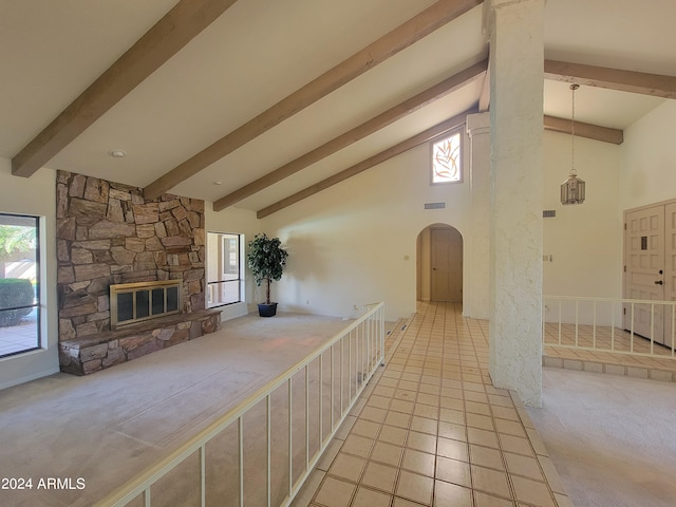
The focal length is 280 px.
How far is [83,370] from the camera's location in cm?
361

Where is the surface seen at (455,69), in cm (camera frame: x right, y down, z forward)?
(162, -254, 390)

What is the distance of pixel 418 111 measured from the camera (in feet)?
16.0

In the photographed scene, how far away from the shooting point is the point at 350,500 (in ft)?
4.97

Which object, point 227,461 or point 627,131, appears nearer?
point 227,461

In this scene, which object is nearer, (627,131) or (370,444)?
(370,444)

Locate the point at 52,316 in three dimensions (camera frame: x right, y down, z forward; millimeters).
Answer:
(-3703, 814, 3676)

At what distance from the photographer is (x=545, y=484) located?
62.6 inches

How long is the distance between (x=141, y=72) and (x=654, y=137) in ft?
20.8

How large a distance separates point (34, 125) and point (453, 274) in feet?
25.8

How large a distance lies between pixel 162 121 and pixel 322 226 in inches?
163

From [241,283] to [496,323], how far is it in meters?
5.95

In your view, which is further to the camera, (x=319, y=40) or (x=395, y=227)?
(x=395, y=227)

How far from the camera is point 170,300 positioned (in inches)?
201

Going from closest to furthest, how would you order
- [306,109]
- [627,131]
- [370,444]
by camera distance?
[370,444]
[306,109]
[627,131]

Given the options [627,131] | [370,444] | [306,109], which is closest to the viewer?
[370,444]

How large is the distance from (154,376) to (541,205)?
4.71 meters

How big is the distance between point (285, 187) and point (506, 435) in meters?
5.62

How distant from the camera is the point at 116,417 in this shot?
271cm

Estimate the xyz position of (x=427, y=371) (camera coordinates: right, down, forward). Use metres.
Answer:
(0.95, 1.25, 3.02)

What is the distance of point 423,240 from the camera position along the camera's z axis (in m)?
7.69

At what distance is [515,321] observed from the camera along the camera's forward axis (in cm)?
255

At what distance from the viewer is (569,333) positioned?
4586mm
